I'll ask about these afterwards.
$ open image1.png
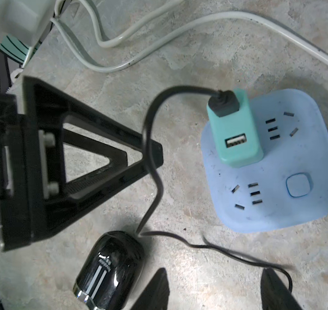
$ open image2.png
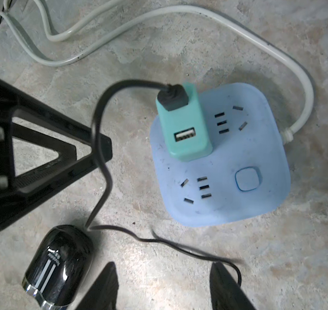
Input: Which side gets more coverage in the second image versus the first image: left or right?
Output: right
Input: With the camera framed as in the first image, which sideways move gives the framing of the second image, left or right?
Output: right
